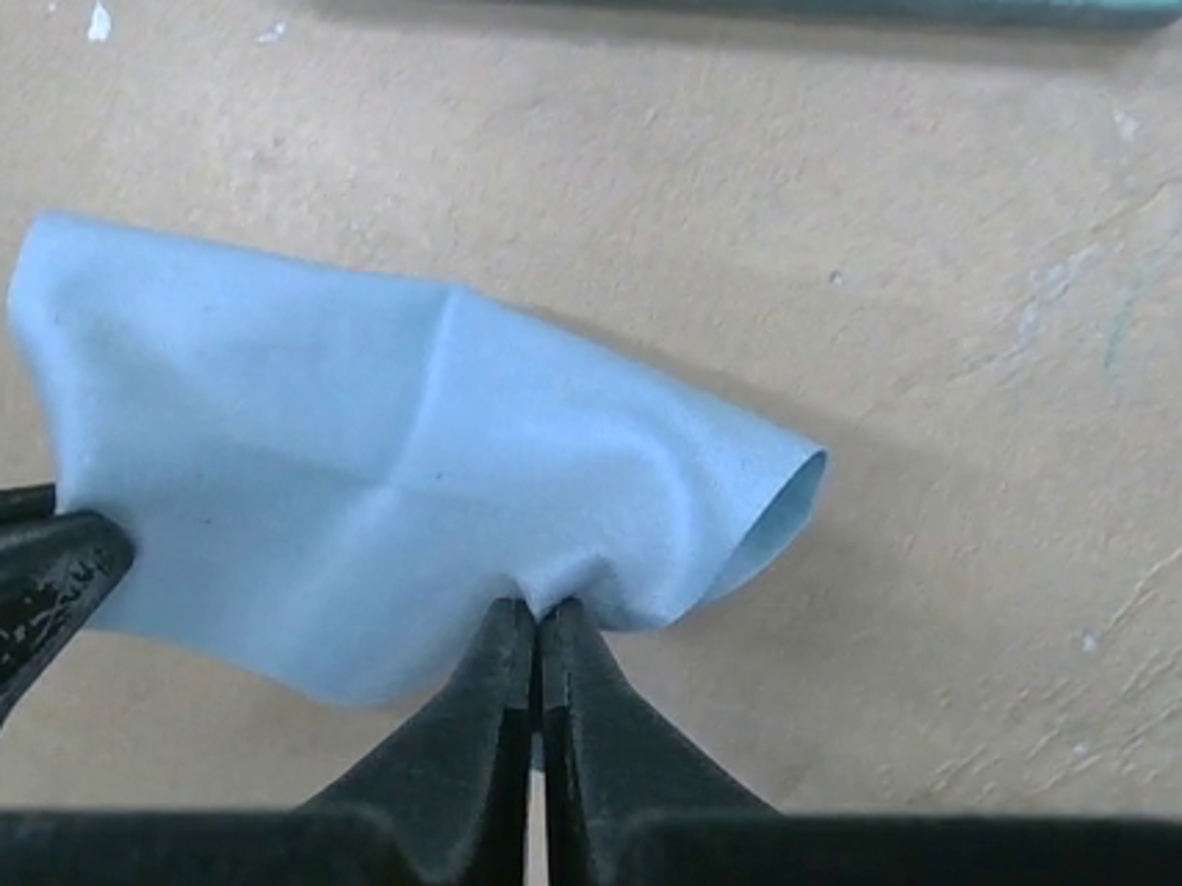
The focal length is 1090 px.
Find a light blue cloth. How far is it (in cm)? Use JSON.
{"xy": [341, 458], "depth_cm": 15.5}
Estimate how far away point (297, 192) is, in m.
0.212
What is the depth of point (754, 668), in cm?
20.9
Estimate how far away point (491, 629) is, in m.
0.131
